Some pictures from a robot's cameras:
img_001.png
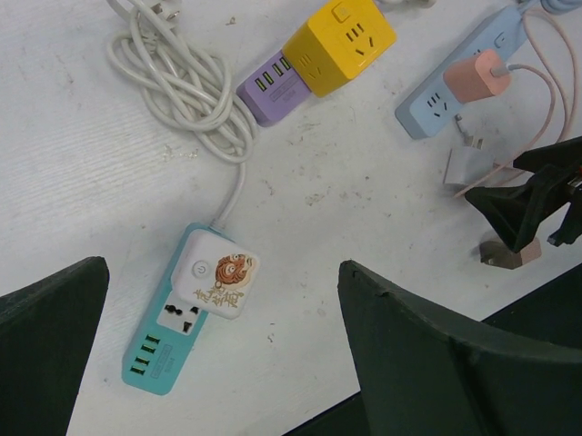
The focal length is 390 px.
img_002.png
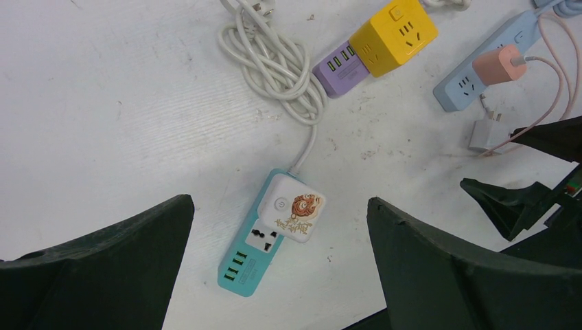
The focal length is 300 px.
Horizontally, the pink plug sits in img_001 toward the right.
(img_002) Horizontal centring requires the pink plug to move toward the left.
